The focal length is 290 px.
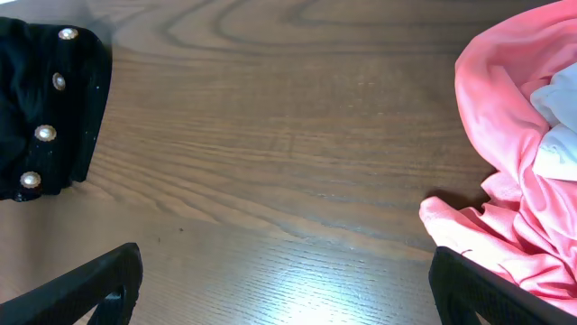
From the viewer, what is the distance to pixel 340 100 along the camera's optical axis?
0.978 ft

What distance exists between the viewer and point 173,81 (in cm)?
39.3

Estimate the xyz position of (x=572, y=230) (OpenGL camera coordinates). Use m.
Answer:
(0.190, -0.046, -0.192)

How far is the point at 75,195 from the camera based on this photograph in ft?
1.47

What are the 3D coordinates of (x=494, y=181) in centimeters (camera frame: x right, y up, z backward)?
(16.4, -1.6, -22.7)

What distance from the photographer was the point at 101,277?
75 mm

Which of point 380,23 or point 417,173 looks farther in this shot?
point 380,23

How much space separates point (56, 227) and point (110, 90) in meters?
0.23

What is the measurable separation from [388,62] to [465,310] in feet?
0.81

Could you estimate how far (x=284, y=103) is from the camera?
0.32 m

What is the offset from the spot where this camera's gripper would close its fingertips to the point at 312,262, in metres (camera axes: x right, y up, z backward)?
(0.027, -0.066, -0.197)

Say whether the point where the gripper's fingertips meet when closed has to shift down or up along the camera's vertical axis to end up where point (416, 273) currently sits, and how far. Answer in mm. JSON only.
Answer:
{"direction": "down", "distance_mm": 63}

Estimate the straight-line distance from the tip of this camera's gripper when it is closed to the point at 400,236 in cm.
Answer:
20.0

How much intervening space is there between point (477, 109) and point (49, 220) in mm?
603

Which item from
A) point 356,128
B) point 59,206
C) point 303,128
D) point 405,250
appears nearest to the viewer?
point 405,250

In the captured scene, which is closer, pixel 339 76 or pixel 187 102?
pixel 339 76

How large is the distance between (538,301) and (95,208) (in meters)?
0.50

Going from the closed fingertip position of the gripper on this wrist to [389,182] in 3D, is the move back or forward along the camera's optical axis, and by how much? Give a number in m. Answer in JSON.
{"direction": "forward", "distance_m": 0.176}

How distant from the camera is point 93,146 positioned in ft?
1.45

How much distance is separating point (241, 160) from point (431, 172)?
0.20 meters

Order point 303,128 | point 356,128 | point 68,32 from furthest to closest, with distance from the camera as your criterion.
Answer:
point 68,32 > point 303,128 > point 356,128

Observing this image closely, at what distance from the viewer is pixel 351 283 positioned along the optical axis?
0.28 m

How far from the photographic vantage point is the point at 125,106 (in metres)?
0.42

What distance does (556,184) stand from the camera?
198mm

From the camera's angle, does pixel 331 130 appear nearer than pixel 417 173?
No

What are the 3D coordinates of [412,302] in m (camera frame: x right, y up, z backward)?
(0.110, -0.123, -0.252)

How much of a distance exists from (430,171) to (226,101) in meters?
0.24
